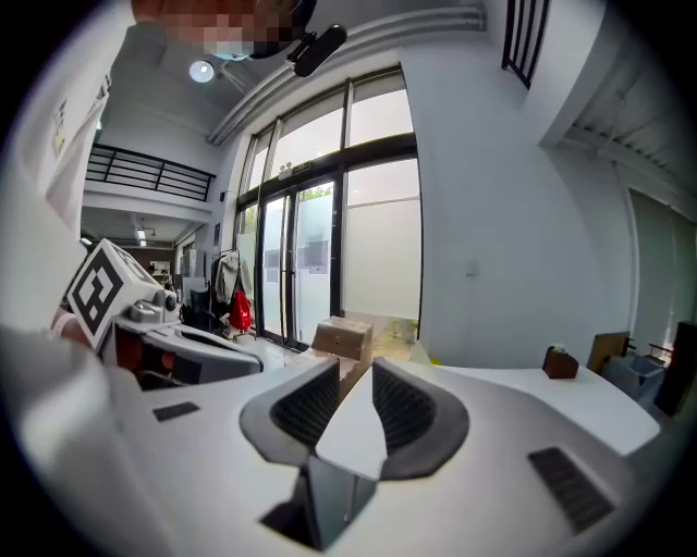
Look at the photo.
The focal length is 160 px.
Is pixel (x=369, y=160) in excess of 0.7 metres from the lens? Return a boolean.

True

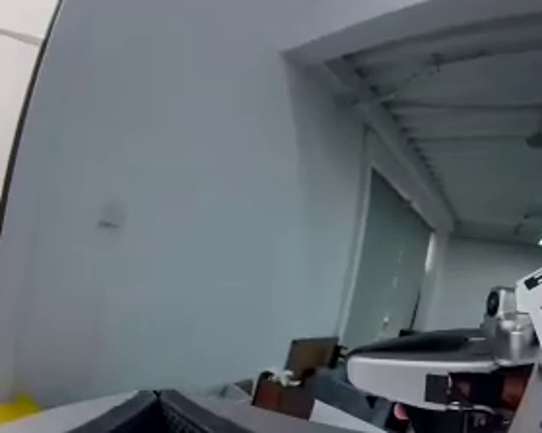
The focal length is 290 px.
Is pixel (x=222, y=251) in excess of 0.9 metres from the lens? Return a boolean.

True

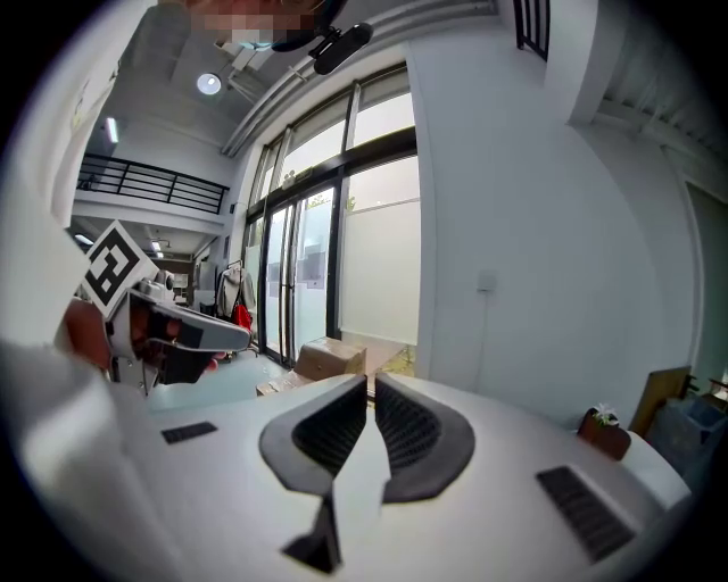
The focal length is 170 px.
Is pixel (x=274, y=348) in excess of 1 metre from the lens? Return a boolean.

True

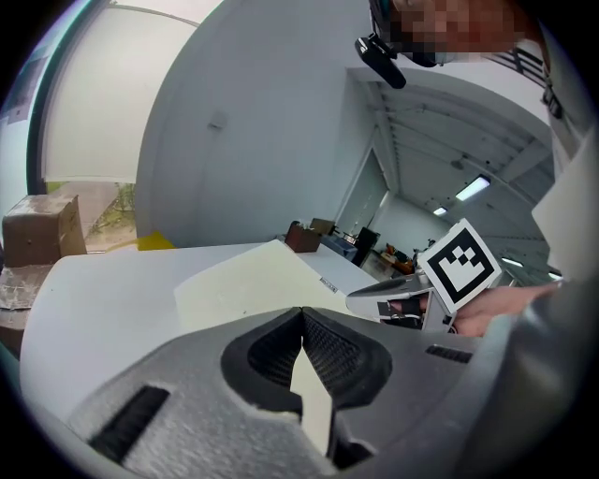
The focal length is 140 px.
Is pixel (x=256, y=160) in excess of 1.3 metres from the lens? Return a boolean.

False

